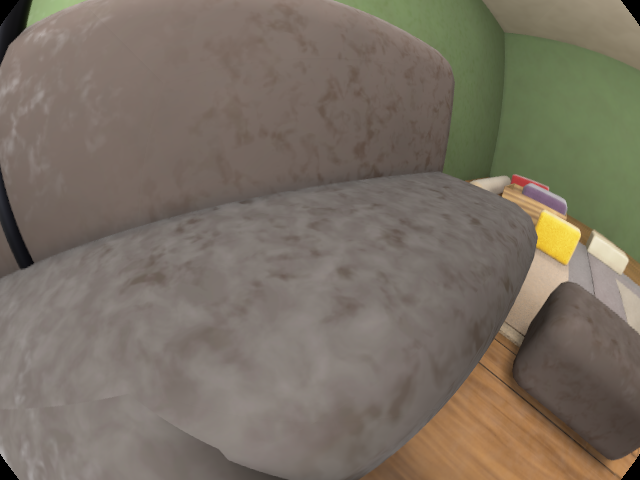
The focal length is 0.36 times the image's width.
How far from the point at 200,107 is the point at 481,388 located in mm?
960

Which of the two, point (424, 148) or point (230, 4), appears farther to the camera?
point (424, 148)

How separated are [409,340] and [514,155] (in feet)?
13.72

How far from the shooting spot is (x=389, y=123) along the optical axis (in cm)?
57.4

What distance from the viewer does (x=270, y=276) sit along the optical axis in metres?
0.26

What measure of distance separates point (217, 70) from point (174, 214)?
0.28 metres

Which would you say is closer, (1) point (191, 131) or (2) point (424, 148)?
(1) point (191, 131)

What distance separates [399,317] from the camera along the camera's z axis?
0.721 ft

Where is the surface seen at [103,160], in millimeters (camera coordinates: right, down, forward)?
(-373, -137, 259)

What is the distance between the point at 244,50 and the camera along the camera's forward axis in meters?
0.31

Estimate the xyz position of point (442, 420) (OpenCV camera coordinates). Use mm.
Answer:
(311, 458, 404)

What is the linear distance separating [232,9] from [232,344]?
0.52 metres

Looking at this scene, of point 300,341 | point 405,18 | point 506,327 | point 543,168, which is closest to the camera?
point 300,341

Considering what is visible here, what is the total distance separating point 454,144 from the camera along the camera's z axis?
81.98 inches

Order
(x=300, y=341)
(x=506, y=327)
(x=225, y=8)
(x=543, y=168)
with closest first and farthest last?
1. (x=300, y=341)
2. (x=225, y=8)
3. (x=506, y=327)
4. (x=543, y=168)

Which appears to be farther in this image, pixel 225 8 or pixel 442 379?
pixel 225 8

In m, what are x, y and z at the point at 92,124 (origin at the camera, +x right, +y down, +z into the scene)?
(-0.381, -0.193, 0.217)

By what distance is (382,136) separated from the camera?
1.912 ft

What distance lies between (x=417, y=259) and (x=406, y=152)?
1.641 feet

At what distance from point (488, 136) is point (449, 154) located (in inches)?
53.25

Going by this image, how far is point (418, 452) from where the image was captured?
341 millimetres

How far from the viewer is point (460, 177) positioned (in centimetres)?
247.3

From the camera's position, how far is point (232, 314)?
205 mm
